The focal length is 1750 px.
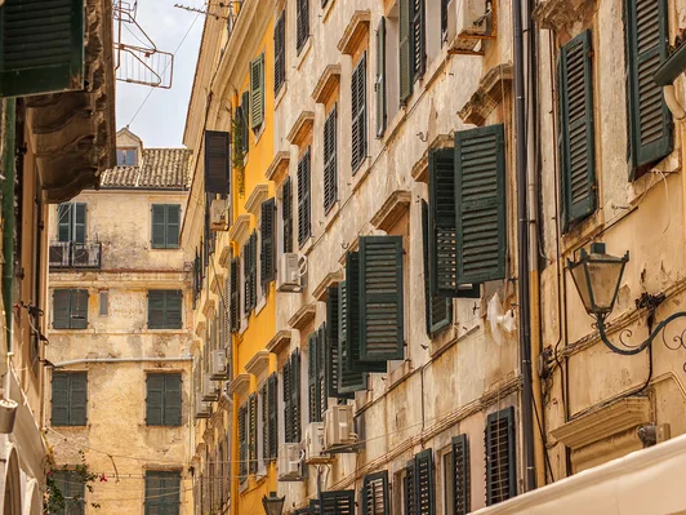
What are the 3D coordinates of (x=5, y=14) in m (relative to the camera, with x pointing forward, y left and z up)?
(11.22, 2.16, 1.55)

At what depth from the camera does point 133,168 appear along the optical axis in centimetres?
5266

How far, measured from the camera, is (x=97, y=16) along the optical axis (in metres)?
13.7

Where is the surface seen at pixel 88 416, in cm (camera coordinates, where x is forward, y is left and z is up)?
(4870, 708, -441)

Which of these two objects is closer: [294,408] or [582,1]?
[582,1]

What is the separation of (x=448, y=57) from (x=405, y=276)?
3.00 m

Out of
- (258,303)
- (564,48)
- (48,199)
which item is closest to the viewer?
(564,48)

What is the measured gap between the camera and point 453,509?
17.1m

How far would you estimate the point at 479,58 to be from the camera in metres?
16.3

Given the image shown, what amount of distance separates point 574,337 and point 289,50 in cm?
1602

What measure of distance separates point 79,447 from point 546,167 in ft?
119

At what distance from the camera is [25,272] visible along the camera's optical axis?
650 inches

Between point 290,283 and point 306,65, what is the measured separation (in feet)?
11.7

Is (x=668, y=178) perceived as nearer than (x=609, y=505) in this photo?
No

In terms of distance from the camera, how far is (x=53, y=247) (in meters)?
50.2

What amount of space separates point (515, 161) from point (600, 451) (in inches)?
119

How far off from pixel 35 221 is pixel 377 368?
421 cm

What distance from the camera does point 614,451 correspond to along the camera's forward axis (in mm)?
12481

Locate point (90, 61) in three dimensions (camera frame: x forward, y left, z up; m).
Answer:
(14.43, 2.08, 1.61)

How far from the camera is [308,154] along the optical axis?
85.6 feet

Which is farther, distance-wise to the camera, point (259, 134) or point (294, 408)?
point (259, 134)

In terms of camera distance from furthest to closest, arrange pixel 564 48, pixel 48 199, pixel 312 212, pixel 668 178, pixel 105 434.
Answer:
pixel 105 434
pixel 312 212
pixel 48 199
pixel 564 48
pixel 668 178

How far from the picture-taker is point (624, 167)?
40.0 feet
